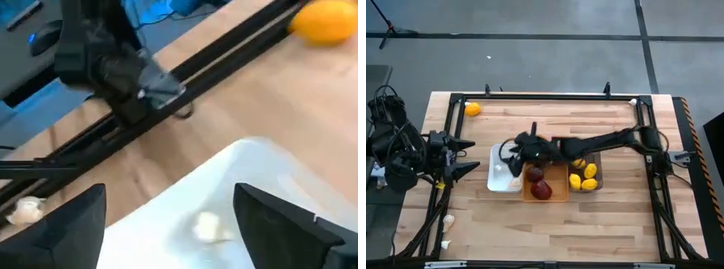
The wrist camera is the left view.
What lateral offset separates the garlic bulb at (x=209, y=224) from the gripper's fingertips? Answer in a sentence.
The horizontal offset in the image from the tool tip to the garlic bulb at (x=209, y=224) is 4.5 cm to the right.
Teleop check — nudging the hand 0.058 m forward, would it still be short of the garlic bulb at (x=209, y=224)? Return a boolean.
true
